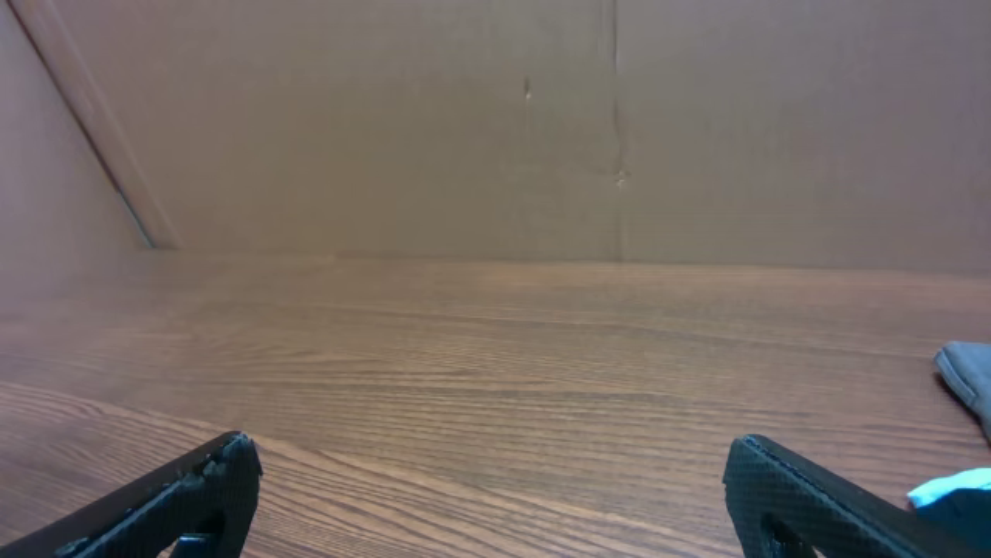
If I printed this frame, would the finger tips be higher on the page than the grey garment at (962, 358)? no
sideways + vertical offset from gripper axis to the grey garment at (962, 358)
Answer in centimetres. 33.4 to the right / 12.9 down
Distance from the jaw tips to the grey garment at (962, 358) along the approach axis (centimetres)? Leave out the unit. 23.0
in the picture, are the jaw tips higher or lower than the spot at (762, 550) higher
